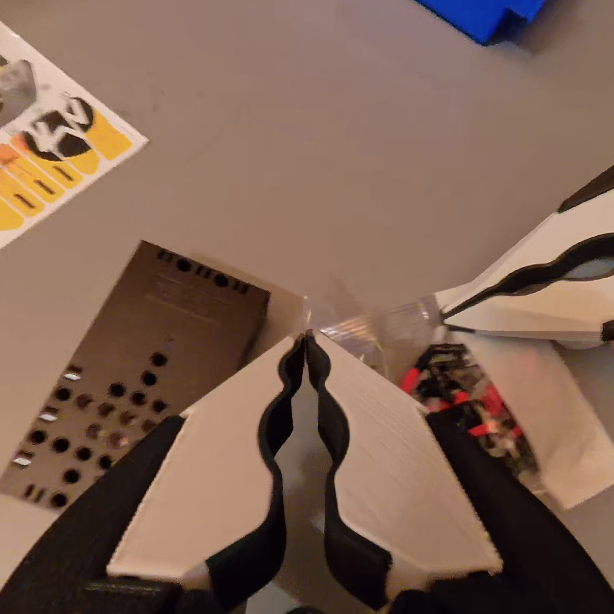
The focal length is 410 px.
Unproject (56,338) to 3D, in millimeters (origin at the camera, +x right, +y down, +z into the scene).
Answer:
(-105, 16, 174)

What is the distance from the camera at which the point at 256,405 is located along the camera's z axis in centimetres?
9.6

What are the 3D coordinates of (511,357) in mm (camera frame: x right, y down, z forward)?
(104, 28, 208)

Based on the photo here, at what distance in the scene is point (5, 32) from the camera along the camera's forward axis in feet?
0.79

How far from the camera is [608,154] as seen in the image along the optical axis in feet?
0.96

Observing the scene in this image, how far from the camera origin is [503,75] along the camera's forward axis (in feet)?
1.00

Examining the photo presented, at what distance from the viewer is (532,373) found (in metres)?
0.21

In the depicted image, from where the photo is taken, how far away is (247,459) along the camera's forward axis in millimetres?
79

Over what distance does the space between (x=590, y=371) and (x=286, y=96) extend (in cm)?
22.5

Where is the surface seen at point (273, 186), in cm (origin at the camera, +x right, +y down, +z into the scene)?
(-1.7, -5.8, 23.0)

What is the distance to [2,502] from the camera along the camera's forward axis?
14.2cm

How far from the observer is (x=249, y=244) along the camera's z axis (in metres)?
0.21

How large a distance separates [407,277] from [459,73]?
0.16 metres

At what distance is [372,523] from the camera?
65 mm
